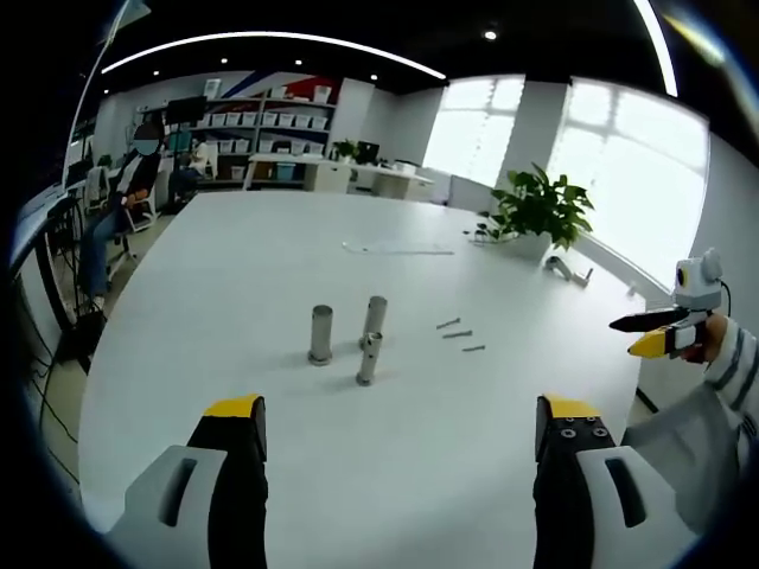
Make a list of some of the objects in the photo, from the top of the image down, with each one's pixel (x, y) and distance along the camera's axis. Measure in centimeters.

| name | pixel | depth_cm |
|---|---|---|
| white storage bin | [321, 94] | 366.6 |
| white storage bin | [285, 119] | 370.4 |
| white storage bin | [268, 119] | 355.5 |
| white storage bin | [217, 120] | 305.9 |
| white storage bin | [240, 146] | 360.2 |
| white storage bin | [227, 147] | 347.4 |
| green potted plant | [346, 149] | 291.5 |
| white storage bin | [237, 172] | 371.8 |
| white desk | [324, 174] | 259.8 |
| green potted plant | [539, 212] | 77.0 |
| metal cylinder | [377, 305] | 25.7 |
| metal cylinder | [372, 341] | 21.2 |
| metal cylinder | [320, 352] | 24.4 |
| white desk | [401, 363] | 28.2 |

